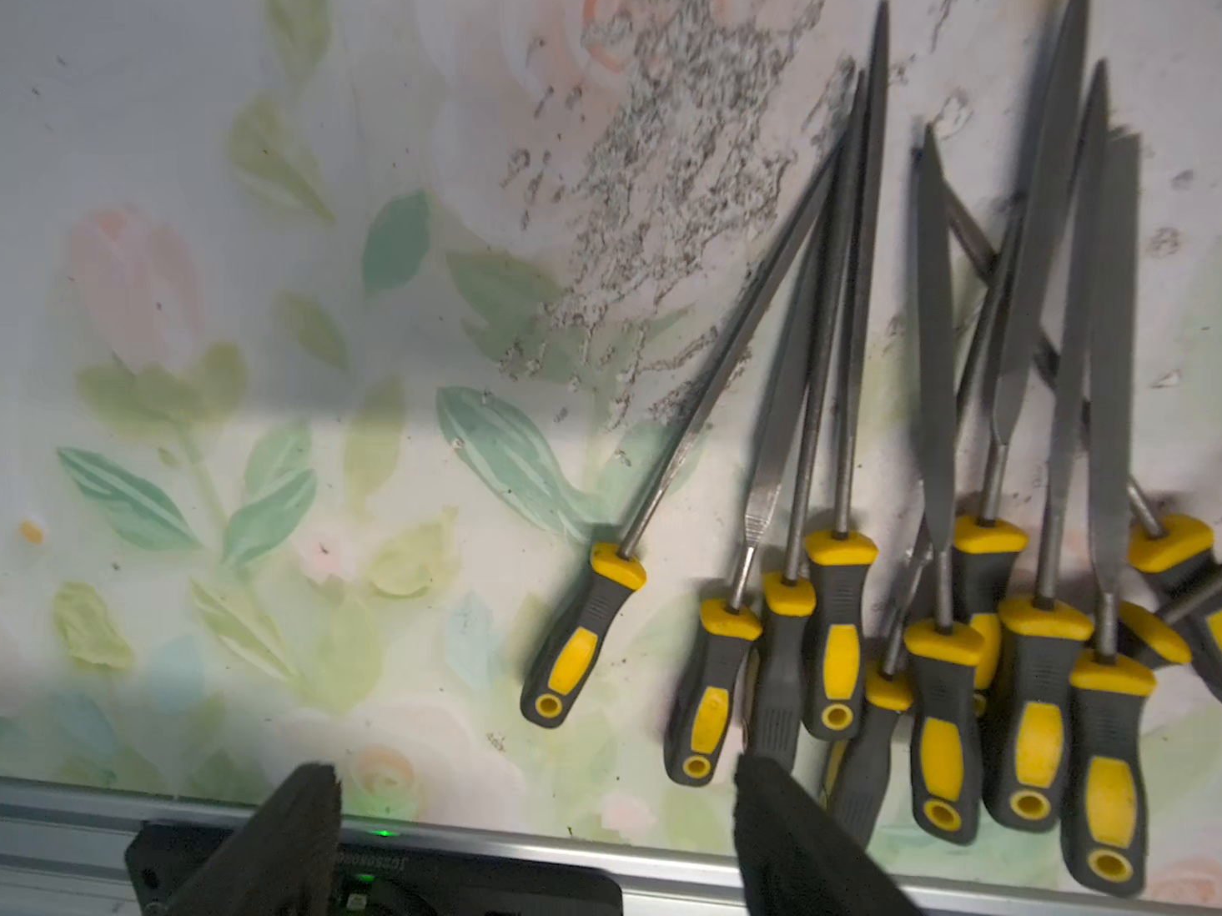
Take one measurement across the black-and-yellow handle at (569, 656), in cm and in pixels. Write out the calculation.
True size ≈ 6.0 cm
Endpoints: (535, 722), (622, 558)
Size in pixels = √((622 - 535)² + (722 - 558)²) = 186 px
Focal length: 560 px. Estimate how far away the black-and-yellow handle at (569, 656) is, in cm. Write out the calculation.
Distance = focal length × true size / size in pixels = 560 × 6.0 / 186 = 18.1 cm
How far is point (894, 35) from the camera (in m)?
0.122
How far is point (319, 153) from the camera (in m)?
0.144
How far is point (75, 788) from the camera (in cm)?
23.9
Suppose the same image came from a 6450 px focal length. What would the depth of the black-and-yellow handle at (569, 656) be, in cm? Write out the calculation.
Distance = focal length × true size / size in pixels = 6450 × 6.0 / 186 = 208.1 cm
